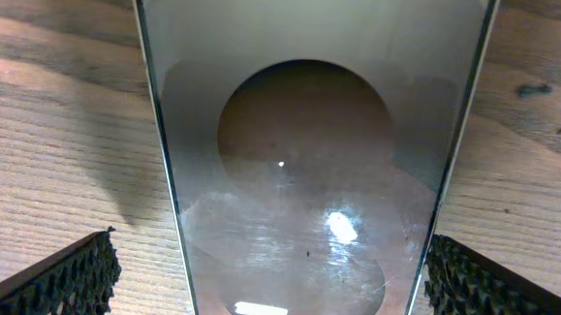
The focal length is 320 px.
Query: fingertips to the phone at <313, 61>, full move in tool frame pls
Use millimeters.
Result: Right by 10mm; up by 55mm; forward by 13mm.
